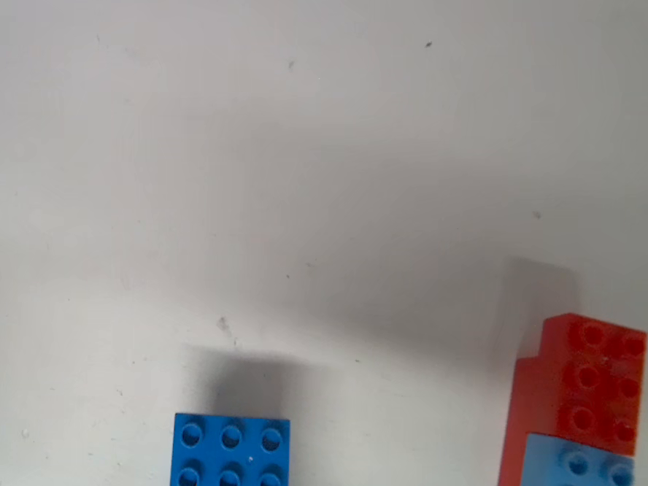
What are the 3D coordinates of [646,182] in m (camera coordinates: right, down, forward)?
(0.160, -0.027, 0.292)

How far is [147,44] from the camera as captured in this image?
27.6 cm

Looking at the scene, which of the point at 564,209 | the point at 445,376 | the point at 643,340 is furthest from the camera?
the point at 564,209

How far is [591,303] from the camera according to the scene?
269mm

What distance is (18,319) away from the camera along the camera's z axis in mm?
224

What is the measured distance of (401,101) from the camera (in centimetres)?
28.6

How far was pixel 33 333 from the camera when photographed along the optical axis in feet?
0.731

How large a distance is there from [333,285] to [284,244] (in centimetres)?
3.2

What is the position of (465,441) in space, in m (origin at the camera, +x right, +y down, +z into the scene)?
(0.065, 0.088, 0.241)

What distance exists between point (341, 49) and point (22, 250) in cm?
20.2

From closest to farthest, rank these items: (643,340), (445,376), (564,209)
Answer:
(643,340), (445,376), (564,209)

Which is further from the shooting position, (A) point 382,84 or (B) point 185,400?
(A) point 382,84

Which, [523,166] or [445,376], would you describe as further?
[523,166]

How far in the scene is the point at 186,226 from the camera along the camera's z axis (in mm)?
250

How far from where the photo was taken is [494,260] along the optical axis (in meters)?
0.268

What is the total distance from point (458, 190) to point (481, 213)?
16 mm

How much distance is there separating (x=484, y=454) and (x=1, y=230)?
0.263 m

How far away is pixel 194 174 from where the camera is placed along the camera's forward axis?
258 millimetres

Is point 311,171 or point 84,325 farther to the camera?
point 311,171

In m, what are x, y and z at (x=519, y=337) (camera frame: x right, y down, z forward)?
(0.092, 0.044, 0.259)

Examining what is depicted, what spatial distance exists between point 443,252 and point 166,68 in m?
0.176

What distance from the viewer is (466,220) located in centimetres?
27.2

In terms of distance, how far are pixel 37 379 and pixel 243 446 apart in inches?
4.44
